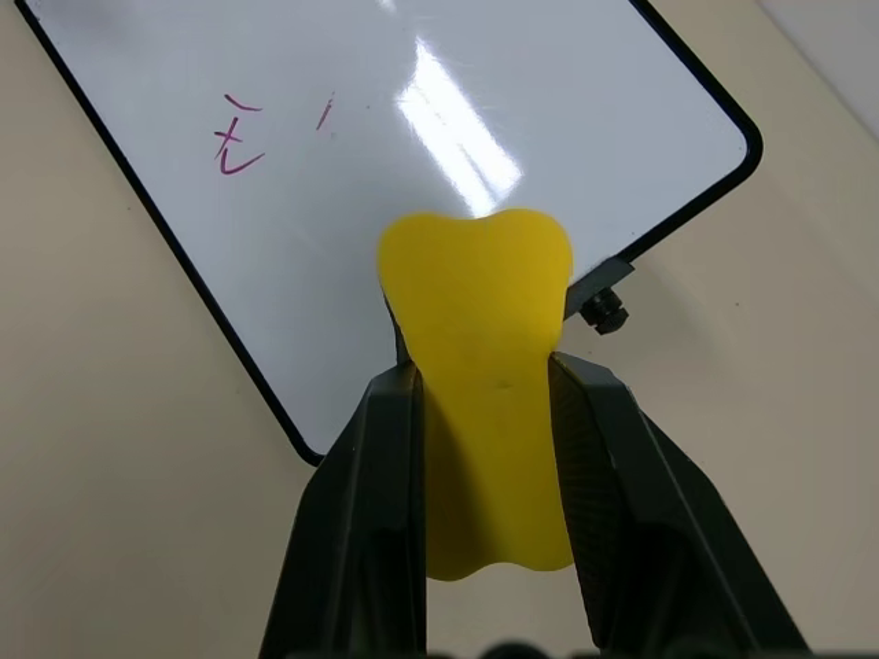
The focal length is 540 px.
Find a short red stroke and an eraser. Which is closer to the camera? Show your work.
Short red stroke: pixel (326, 113), depth ≈ 21.3 cm
Eraser: pixel (481, 372), depth ≈ 9.7 cm
Comparison: 9.7 < 21.3
Answer: eraser
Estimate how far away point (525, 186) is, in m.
0.20
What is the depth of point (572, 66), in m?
0.20
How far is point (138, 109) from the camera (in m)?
0.23
